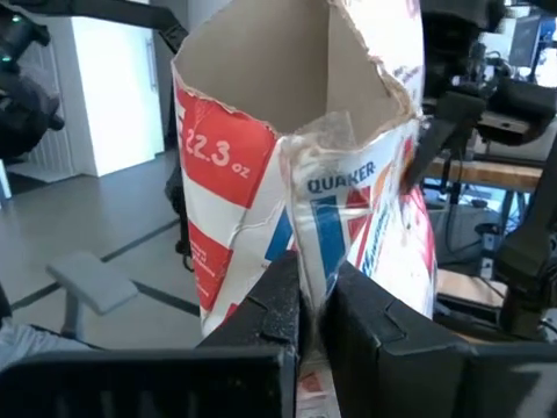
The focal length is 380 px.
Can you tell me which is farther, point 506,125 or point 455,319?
point 455,319

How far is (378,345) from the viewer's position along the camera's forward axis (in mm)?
61

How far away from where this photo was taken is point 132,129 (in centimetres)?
366.6

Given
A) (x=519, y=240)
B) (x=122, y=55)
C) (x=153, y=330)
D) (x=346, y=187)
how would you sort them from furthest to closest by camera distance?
1. (x=122, y=55)
2. (x=153, y=330)
3. (x=519, y=240)
4. (x=346, y=187)

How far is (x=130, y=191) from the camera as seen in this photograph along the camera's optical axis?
3.428 metres

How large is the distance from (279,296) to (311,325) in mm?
17

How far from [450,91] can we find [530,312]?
422 mm

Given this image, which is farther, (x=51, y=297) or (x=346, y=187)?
(x=51, y=297)

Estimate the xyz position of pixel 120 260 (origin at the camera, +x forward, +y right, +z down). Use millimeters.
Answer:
(2297, -964, 314)

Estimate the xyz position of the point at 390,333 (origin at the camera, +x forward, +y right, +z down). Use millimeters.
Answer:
(63, 19, 21)

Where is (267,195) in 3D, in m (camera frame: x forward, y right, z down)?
(0.102, -0.003, -0.004)

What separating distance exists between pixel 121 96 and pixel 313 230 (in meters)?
3.857

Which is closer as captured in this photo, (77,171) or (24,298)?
(24,298)

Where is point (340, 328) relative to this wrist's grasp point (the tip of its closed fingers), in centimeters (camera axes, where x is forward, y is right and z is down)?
(-2.7, 0.2, 0.7)

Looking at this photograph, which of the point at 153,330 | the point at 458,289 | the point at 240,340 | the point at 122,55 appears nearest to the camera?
the point at 240,340

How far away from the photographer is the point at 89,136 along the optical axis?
3353 millimetres

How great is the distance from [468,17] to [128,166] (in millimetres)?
3855

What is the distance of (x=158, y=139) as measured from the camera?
3.954m

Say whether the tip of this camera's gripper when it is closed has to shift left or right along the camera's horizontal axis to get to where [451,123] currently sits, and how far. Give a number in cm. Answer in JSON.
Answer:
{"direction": "right", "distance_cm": 11.2}

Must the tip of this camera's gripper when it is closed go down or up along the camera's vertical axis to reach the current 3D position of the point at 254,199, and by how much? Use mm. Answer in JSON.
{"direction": "up", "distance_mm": 21}

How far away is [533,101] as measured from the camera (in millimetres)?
264

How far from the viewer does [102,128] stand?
341.6 centimetres

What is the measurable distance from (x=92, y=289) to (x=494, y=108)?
72.3 centimetres

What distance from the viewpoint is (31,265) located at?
2207 millimetres

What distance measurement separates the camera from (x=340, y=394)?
0.084 metres

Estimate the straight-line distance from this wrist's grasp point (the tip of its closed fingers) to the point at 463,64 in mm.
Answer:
239

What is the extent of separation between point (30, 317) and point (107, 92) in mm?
2256
